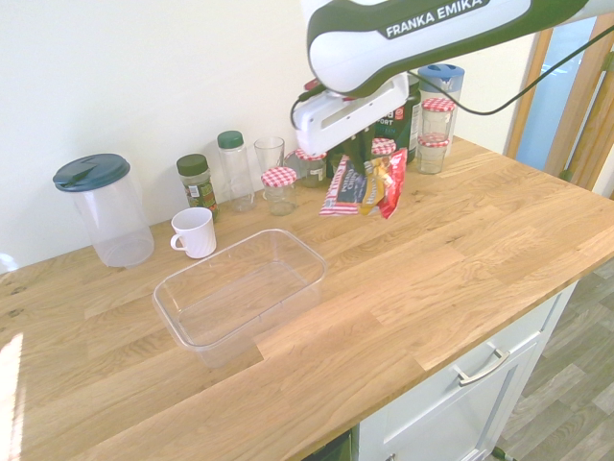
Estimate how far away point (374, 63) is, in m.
0.374
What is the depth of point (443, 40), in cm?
32.9
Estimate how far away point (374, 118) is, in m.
0.612
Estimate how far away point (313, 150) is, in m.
0.582
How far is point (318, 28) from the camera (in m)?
0.387
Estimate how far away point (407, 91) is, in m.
0.614
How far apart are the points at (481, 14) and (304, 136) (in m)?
0.302
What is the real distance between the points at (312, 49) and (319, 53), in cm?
1.3
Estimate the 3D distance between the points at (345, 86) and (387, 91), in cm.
21.8
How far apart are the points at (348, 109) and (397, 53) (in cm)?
22.4
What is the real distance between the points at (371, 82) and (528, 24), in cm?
14.3
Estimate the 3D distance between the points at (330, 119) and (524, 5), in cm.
31.4
